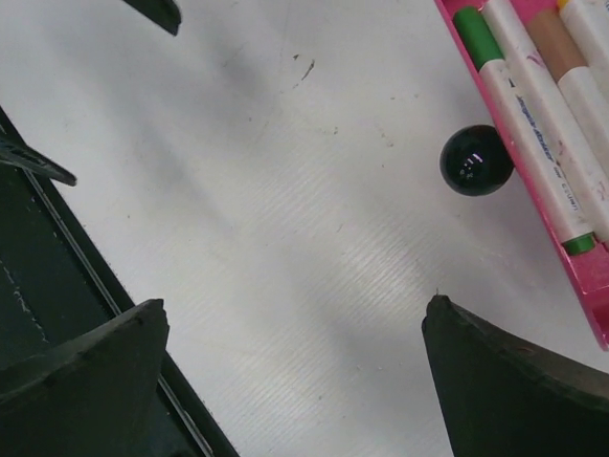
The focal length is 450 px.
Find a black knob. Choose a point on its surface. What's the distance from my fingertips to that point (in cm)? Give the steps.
Where the fingertips would meet: pixel (295, 309), depth ≈ 14.9 cm
Black knob: pixel (475, 159), depth ≈ 18.9 cm
Ahead = object depth - fingertip depth = 18.9 - 14.9 = 4.0 cm
Right of the fingertips ≈ 7.5 cm
Down from the fingertips ≈ -5.8 cm
Distance = √(ahead² + right² + down²) = √(4.0² + 7.5² + (-5.8)²) = 10.3 cm
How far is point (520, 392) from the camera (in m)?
0.085
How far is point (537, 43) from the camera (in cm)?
19.6
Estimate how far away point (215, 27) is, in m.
0.380
